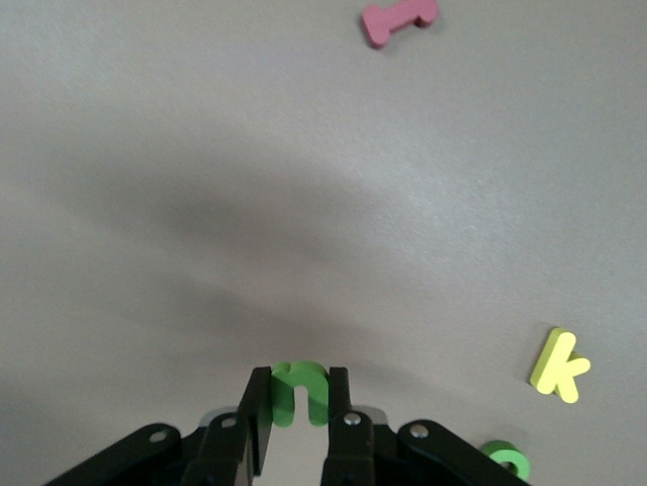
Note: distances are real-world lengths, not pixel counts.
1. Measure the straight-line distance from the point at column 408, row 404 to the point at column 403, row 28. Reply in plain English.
Roughly 0.183 m.
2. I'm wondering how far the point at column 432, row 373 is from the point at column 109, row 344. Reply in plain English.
About 0.165 m, straight-line.
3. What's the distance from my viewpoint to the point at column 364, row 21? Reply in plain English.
Maybe 0.174 m.
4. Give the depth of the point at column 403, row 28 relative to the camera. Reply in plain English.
0.179 m or so.
